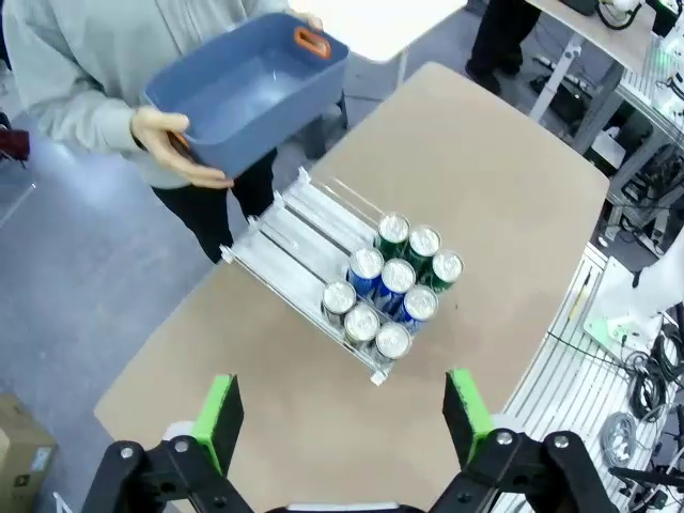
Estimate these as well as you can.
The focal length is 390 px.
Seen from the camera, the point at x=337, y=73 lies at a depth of twenty inches.
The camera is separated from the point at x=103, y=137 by eighteen inches.
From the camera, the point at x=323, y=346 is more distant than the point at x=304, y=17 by five inches.
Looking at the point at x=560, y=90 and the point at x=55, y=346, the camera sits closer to the point at x=55, y=346.
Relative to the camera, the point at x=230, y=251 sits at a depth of twenty-eight inches.
